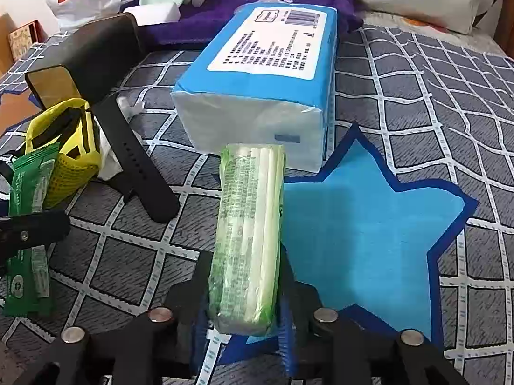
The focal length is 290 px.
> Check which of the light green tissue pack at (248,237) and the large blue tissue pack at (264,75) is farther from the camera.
the large blue tissue pack
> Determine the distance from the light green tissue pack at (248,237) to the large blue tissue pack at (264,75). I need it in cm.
~9.7 centimetres
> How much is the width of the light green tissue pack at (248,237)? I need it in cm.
~2.3 centimetres
